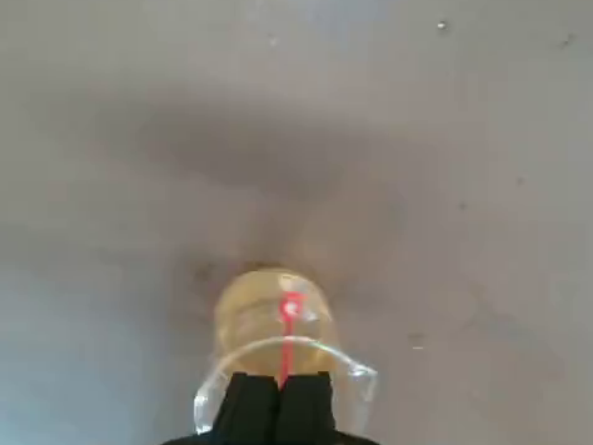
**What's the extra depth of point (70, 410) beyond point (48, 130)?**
6.0 centimetres

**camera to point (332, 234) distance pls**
29.4 centimetres

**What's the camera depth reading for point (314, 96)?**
26.6 centimetres

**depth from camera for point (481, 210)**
29.6 centimetres

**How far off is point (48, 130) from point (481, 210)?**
25.1 centimetres

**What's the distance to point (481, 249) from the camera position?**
30.5 centimetres

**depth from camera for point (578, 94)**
27.6 centimetres

